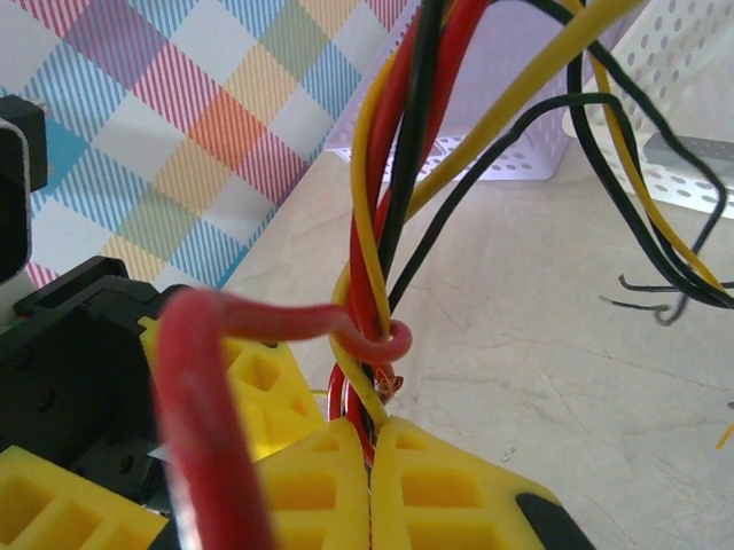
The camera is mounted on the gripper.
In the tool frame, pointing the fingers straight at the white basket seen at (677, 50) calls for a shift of 22 centimetres to the right and 8 centimetres up.
